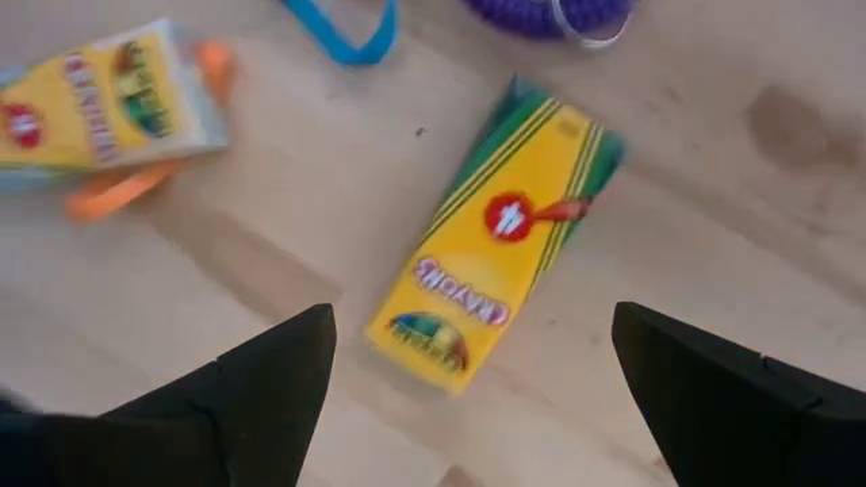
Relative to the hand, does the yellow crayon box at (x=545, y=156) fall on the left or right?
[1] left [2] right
2
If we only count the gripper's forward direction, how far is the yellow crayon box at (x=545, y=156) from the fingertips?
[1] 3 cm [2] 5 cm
1
